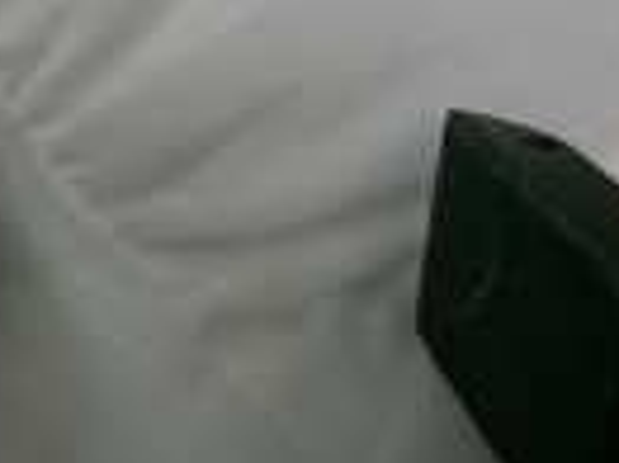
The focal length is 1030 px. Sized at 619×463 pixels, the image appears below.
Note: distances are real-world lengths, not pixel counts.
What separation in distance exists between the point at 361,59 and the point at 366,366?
0.061 meters

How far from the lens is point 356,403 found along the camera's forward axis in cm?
11.8

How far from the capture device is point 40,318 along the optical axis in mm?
115

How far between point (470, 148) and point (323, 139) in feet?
0.171

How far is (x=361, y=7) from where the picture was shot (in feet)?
0.560

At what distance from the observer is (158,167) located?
141mm

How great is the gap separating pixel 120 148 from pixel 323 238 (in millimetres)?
31

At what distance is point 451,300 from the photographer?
0.348 feet

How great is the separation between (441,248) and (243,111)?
51 millimetres

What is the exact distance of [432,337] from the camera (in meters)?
0.115

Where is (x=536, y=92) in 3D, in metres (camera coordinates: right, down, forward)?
(0.035, -0.022, 0.171)

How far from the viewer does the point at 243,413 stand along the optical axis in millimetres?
114

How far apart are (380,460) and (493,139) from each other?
3.6 centimetres

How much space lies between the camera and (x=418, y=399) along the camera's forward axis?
119 mm

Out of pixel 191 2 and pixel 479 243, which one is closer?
pixel 479 243

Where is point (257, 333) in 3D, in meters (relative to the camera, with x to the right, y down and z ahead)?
(-0.006, 0.012, 0.124)

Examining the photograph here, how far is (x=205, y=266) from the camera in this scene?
0.428 feet

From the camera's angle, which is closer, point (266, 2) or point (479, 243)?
point (479, 243)

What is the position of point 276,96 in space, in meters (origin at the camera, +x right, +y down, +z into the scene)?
(-0.005, -0.020, 0.155)
